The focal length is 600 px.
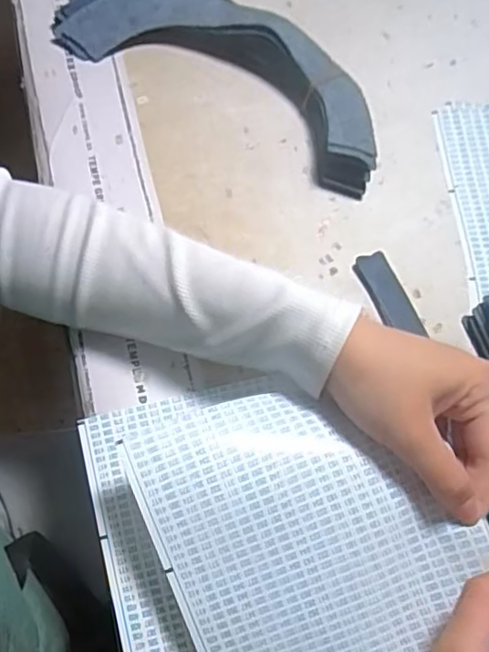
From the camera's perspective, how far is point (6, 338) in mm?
1244

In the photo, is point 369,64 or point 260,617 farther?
point 369,64

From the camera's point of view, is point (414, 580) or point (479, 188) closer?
point (414, 580)

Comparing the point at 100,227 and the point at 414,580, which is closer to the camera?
the point at 414,580

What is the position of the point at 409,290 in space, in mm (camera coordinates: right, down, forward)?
(101, -19, 402)

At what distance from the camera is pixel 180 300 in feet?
1.036

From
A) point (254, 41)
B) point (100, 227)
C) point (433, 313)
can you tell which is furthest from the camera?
point (254, 41)

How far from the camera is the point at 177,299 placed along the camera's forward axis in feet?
1.040

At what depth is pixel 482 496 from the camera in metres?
0.295

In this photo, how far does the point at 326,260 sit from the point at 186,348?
0.402ft

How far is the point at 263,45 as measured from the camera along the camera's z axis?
17.40 inches

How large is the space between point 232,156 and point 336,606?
0.974 feet

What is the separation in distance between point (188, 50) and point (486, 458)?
0.345 metres

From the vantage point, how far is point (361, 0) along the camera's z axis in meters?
0.506

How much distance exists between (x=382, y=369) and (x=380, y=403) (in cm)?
1.6

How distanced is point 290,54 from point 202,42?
67 mm

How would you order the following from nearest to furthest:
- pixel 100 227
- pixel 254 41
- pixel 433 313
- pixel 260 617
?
1. pixel 260 617
2. pixel 100 227
3. pixel 433 313
4. pixel 254 41

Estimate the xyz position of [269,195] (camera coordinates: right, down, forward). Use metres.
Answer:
(0.014, -0.084, 0.425)

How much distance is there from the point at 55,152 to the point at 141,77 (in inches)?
3.34

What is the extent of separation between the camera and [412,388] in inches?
11.24

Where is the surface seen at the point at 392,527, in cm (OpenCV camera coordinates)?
(7.0, 9.9, 29.3)

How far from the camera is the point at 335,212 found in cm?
42.6

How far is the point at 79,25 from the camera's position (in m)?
0.449
